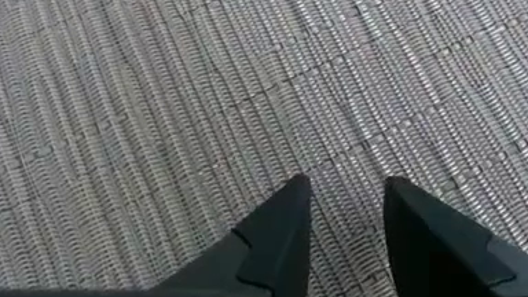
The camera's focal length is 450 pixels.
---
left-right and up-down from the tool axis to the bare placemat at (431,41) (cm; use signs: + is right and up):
+2.1, +3.4
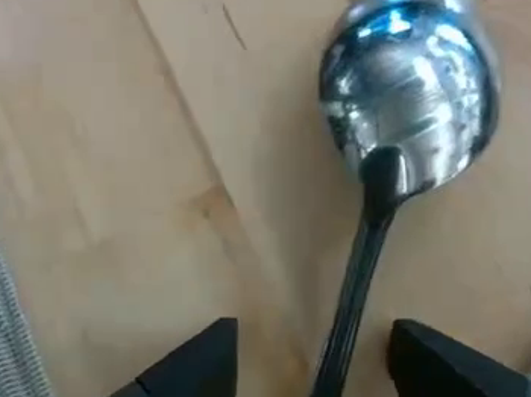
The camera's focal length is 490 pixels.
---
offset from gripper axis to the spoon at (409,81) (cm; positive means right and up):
+1.3, +5.6
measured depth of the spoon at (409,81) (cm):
9.5
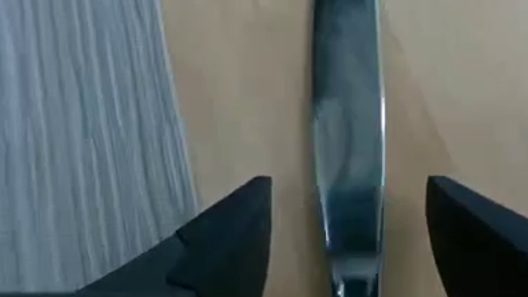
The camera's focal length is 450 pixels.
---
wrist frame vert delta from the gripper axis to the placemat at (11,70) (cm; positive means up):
+2.4
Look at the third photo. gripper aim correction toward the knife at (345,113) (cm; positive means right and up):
-0.3, +1.5
